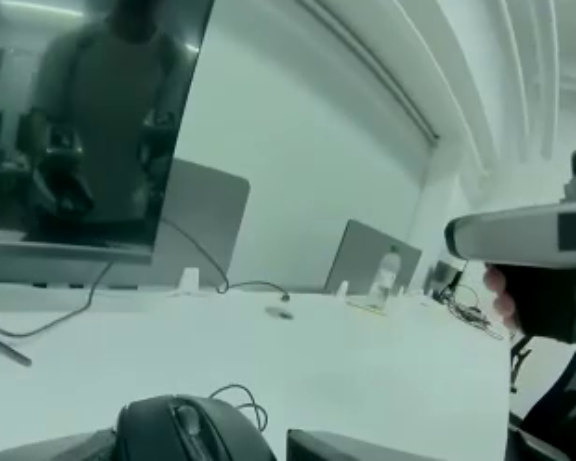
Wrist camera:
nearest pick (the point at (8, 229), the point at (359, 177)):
The point at (8, 229).
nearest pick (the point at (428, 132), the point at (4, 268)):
The point at (4, 268).
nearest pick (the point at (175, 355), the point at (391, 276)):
The point at (175, 355).
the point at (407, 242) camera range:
1922 millimeters.
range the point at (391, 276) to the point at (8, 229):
1001 millimeters.
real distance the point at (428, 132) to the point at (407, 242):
694 millimeters.
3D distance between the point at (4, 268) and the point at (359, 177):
1349 millimeters.
